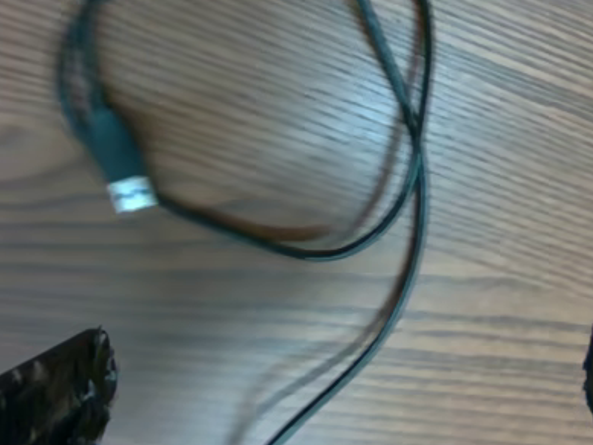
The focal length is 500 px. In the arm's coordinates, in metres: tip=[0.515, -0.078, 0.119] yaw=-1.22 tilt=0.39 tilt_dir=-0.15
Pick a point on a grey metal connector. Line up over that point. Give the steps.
Grey metal connector: pixel (131, 191)
Where the gripper would land: (298, 225)
Gap right in the picture ≈ -0.068 m
Gap up in the picture ≈ 0.016 m
Picture right, in the arm's axes = (cos(yaw), sin(yaw)) = (cos(-1.22), sin(-1.22)) = (0.344, -0.939)
Picture up, in the arm's axes = (-sin(yaw), cos(yaw)) = (0.939, 0.344)
Move = gap right × picture right + gap up × picture up = -0.068 × (0.344, -0.939) + 0.016 × (0.939, 0.344) = (-0.008, 0.069) m
Goal = tip + move = (0.515, -0.078) + (-0.008, 0.069) = (0.507, -0.009) m
Distance to move = √((-0.008)² + 0.069²) = 0.069 m
Lined up before the move (within 0.02 m)? 0.069 ≥ 0.02, so no
